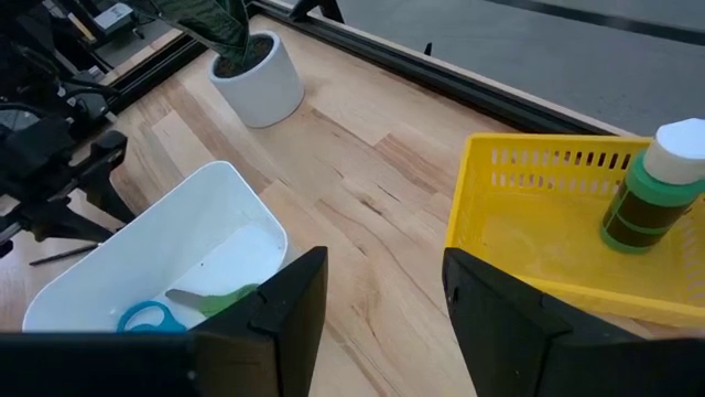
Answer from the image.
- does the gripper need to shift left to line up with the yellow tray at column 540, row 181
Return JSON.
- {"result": false}
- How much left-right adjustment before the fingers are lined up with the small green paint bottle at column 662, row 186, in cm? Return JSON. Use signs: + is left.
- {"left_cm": -15.5}
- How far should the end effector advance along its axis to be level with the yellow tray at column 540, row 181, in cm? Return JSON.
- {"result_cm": 17.4}
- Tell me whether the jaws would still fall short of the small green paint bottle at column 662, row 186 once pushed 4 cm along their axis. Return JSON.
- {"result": true}
